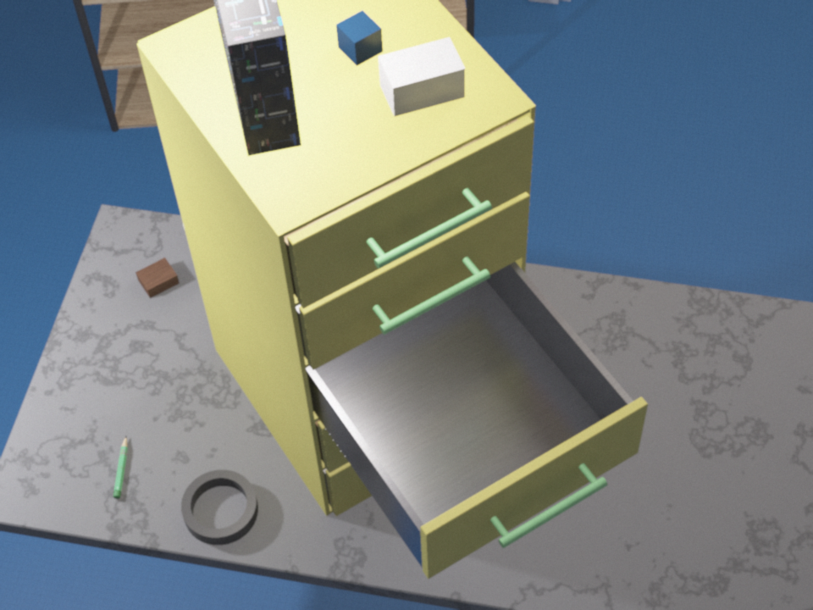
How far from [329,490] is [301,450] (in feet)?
0.222

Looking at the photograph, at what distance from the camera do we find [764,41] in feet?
10.702

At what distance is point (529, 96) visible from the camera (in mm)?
3190

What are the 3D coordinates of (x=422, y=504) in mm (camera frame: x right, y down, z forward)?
(18, 231, 1677)

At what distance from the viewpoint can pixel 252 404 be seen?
205.4 cm

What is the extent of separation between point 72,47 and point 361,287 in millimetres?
1973

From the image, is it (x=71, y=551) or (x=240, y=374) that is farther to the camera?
(x=71, y=551)

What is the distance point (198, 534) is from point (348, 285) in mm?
535

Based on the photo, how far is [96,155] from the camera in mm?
3131

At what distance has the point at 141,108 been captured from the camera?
3192 millimetres

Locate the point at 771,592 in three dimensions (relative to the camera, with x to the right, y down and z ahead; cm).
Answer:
(47.3, 37.2, 187.4)

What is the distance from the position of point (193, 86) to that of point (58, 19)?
76.73 inches

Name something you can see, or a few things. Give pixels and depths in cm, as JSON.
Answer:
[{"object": "block", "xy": [157, 277], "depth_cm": 216.5}]

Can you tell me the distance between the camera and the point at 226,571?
256.9cm

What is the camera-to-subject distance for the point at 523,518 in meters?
1.655

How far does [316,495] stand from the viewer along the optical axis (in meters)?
1.948

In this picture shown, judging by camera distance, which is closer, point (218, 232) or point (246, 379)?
point (218, 232)

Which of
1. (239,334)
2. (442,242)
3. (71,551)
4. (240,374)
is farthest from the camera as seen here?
(71,551)
